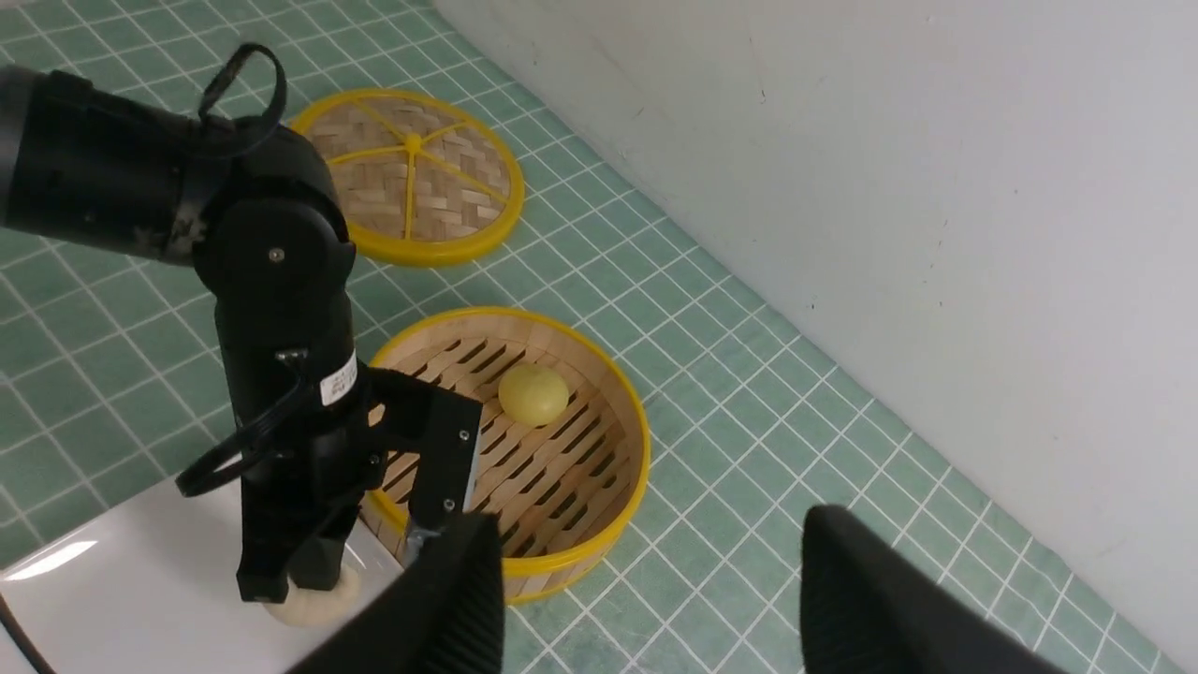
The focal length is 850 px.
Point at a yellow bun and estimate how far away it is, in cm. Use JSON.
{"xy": [534, 391], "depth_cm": 65.5}
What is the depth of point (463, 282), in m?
0.797
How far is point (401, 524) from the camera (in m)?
0.560
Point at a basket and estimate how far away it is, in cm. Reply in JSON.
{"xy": [563, 471], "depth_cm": 66.2}
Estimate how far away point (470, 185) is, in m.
0.828
